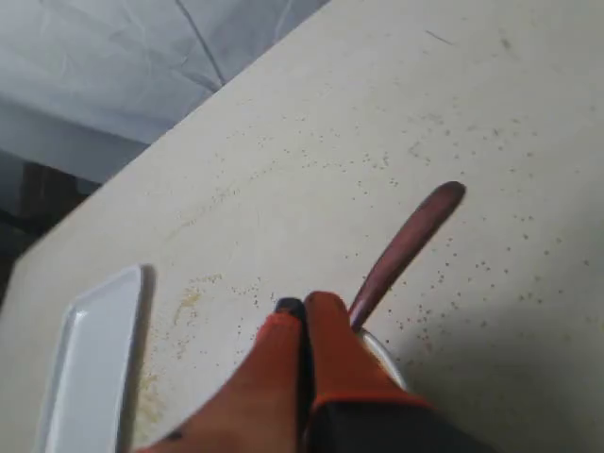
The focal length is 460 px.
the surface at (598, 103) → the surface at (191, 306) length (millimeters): 336
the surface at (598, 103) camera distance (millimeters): 227
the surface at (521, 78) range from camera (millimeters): 264
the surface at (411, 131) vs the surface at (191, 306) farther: surface at (191, 306)
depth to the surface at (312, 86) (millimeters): 412
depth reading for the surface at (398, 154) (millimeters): 306
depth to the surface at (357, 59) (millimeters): 382
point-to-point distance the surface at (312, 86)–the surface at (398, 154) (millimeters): 139
